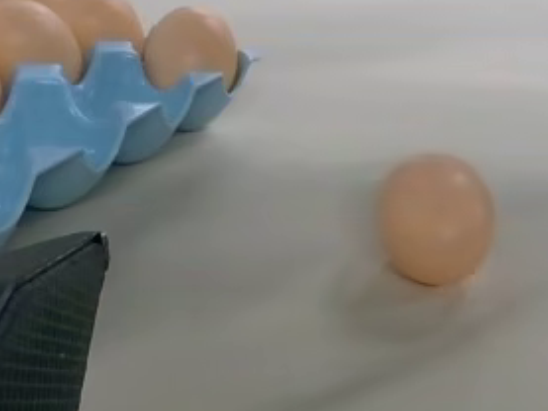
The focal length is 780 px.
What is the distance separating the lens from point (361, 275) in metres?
0.257

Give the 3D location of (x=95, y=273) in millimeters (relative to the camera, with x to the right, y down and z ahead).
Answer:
(-23, 9, 101)

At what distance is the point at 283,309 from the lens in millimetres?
236

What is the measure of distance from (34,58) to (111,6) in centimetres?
5.8

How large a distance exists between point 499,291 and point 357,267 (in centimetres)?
4.8

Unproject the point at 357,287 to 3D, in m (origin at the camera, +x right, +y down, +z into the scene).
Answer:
(0.027, 0.027, 0.251)

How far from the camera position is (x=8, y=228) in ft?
0.745

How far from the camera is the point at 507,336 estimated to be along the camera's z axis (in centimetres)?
23.4

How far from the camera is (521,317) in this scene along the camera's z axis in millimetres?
244

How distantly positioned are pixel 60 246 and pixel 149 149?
0.215 meters

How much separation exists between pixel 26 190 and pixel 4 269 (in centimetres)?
16.2

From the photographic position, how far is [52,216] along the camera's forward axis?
278mm

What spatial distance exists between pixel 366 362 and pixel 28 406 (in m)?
0.152

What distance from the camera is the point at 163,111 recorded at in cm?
30.0

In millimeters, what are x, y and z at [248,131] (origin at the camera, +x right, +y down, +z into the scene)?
(-12, -34, 358)

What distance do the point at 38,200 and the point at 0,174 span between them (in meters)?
0.019

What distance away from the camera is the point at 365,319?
23.6 cm

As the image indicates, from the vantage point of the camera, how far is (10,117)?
27.0 cm
